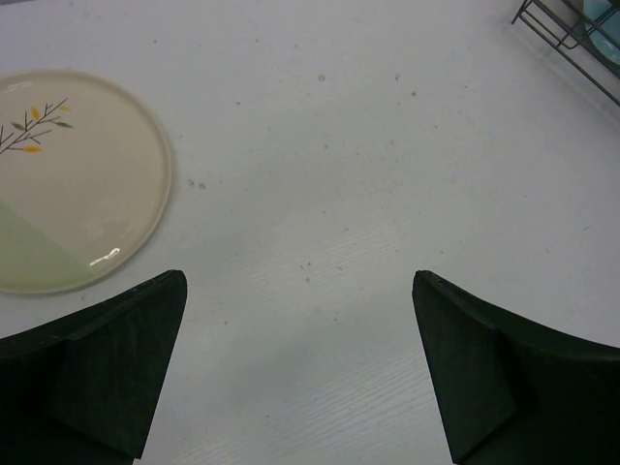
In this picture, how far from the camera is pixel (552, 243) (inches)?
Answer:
As far as I can tell, pixel (552, 243) is 16.4 inches from the camera.
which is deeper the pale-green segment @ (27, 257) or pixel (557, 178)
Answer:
Of the pale-green segment @ (27, 257) and pixel (557, 178), the more remote from the camera is pixel (557, 178).
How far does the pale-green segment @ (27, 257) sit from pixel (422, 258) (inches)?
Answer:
Between pixel (422, 258) and the pale-green segment @ (27, 257), the distance is 14.2 inches.
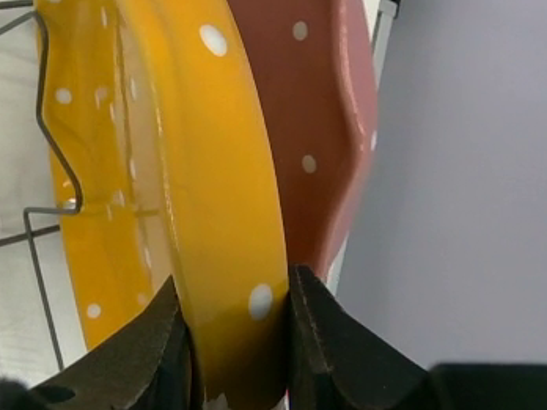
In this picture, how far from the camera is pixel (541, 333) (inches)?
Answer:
As far as I can tell, pixel (541, 333) is 13.0 inches from the camera.
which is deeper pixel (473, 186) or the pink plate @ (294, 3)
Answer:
Of pixel (473, 186) and the pink plate @ (294, 3), the more remote from the camera is pixel (473, 186).
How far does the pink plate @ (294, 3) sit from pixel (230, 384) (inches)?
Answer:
Between pixel (230, 384) and the pink plate @ (294, 3), the distance is 3.8 inches.
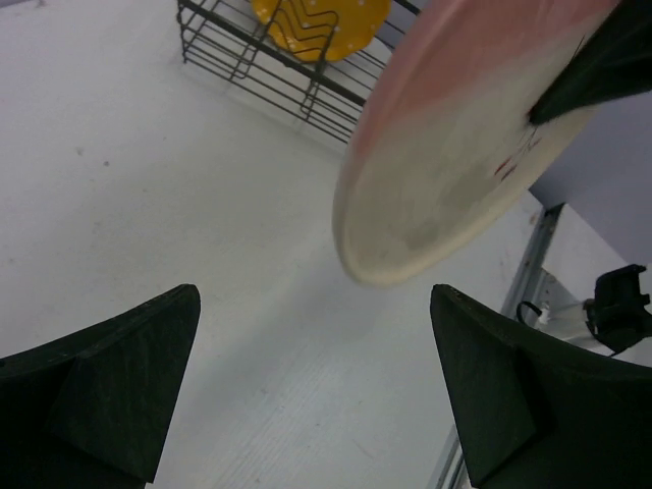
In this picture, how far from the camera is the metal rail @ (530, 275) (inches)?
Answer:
As far as I can tell, the metal rail @ (530, 275) is 25.6 inches from the camera.
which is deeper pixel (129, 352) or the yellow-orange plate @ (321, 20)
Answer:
Of pixel (129, 352) and the yellow-orange plate @ (321, 20), the more remote from the camera is the yellow-orange plate @ (321, 20).
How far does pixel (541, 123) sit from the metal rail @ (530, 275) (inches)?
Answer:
Between the metal rail @ (530, 275) and pixel (541, 123), the distance is 19.7 inches.
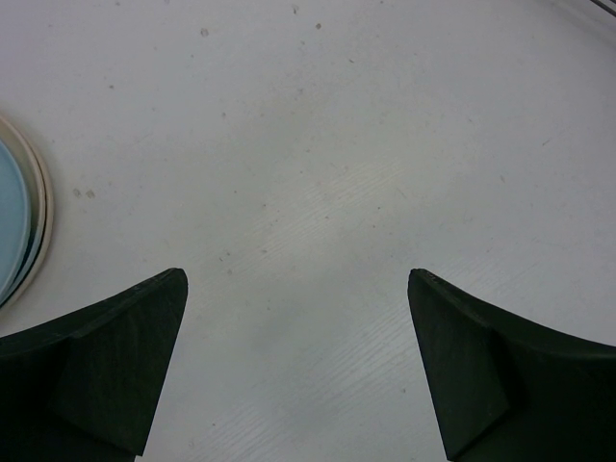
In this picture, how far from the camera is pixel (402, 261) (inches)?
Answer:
As far as I can tell, pixel (402, 261) is 13.4 inches from the camera.
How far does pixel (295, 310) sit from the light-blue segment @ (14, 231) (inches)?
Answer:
Between the light-blue segment @ (14, 231) and pixel (295, 310), the distance is 9.0 inches.
